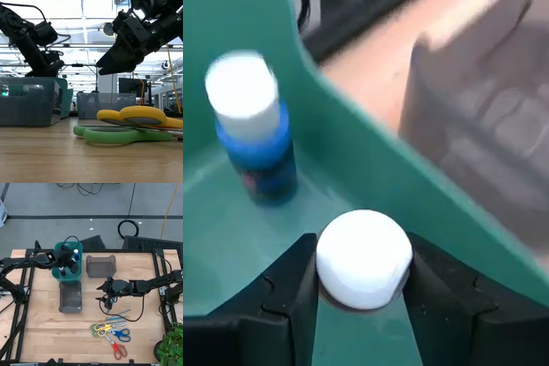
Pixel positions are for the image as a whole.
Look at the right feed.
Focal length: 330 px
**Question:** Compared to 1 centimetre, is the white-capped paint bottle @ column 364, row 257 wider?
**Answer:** yes

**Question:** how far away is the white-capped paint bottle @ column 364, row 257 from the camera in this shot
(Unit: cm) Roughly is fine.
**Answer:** Approximately 9 centimetres.

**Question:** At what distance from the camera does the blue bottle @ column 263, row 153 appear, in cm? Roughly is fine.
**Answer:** Approximately 15 centimetres.

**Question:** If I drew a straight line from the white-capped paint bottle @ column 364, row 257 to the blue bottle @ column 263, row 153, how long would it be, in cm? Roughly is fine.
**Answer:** Approximately 8 centimetres.

